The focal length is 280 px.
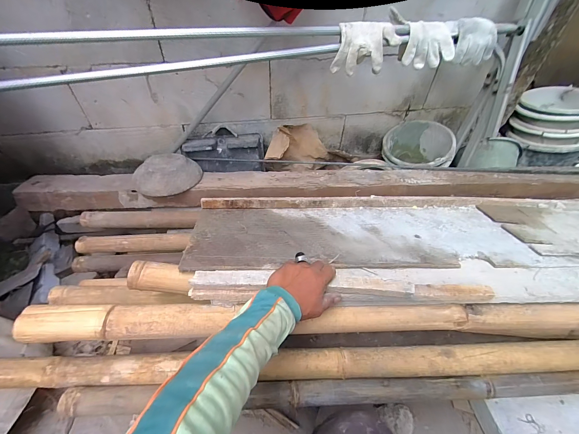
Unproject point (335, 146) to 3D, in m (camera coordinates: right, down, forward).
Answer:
(0.195, -0.299, 1.168)

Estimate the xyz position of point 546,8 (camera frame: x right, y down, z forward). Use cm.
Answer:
(67.3, -54.7, 72.2)

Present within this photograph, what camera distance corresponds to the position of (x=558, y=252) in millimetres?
706

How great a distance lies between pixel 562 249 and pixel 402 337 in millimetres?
473

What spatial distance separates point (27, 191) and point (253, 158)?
2.309 feet

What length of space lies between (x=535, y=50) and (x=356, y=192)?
2.932 ft

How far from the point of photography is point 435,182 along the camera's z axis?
3.048 feet

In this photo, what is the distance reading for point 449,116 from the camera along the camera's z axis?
3.803ft

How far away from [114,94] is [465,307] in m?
1.134

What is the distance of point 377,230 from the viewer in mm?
768

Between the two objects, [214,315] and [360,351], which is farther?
[360,351]

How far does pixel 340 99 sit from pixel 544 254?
768mm

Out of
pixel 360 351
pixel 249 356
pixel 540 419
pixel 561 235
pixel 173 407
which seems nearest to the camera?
pixel 173 407

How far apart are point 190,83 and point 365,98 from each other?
0.619 m

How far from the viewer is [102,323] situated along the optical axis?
0.490m

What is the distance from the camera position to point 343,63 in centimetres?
71.7

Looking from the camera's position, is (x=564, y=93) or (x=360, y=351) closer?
(x=360, y=351)

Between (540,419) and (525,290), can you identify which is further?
(540,419)

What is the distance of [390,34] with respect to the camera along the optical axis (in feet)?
2.289

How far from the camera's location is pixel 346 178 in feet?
3.064

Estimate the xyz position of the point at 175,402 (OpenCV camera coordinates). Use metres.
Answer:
(-0.108, 0.175, 0.261)

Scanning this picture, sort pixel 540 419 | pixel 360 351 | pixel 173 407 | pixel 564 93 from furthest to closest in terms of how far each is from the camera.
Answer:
pixel 564 93 > pixel 540 419 > pixel 360 351 > pixel 173 407

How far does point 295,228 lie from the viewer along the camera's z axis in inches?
29.35
